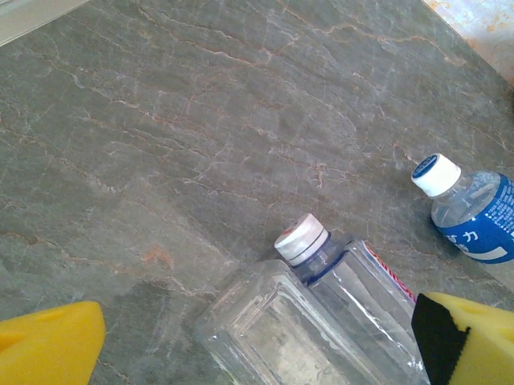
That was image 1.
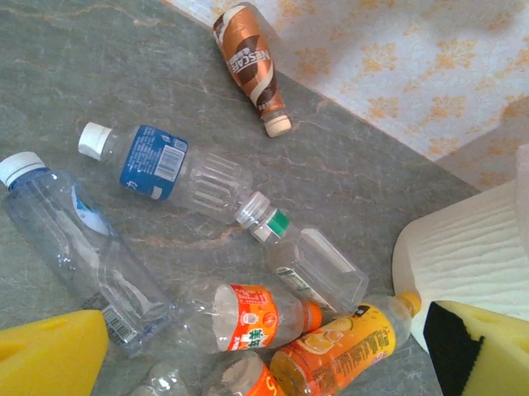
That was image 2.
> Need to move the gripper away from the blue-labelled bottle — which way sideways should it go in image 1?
Left
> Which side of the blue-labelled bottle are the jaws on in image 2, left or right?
Right
